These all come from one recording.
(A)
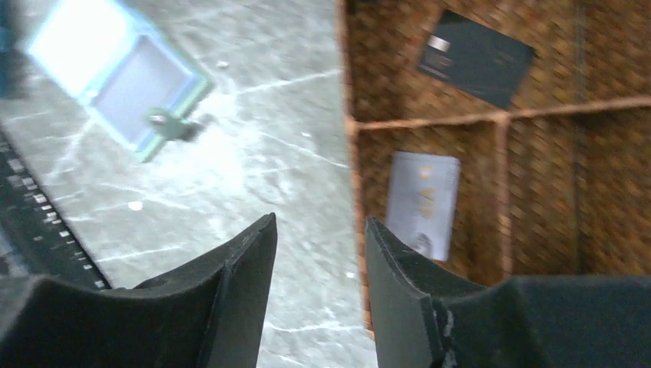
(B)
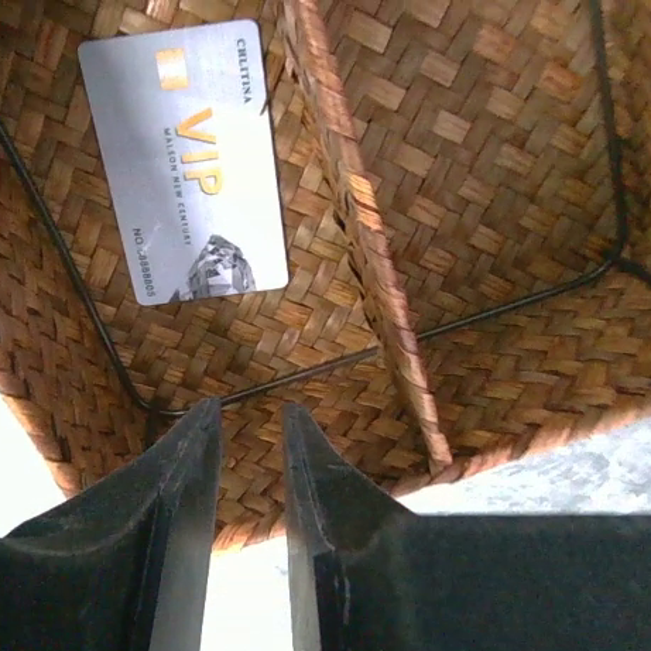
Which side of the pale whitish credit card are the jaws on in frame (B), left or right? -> right
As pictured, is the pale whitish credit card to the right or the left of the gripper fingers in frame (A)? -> right
